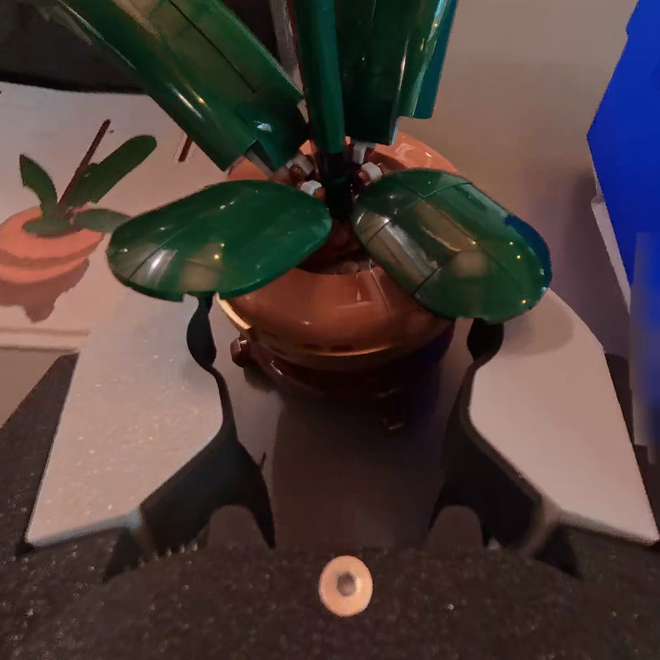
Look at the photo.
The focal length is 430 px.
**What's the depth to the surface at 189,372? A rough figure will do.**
3 inches

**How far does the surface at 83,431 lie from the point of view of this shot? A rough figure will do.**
3 inches

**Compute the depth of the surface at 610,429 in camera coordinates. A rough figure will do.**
3 inches

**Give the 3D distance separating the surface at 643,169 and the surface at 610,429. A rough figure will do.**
5 inches

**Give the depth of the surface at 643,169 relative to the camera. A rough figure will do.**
6 inches

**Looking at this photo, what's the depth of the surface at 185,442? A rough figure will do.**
3 inches

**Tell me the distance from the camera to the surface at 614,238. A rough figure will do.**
7 inches

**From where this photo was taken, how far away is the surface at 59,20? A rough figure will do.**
9 inches

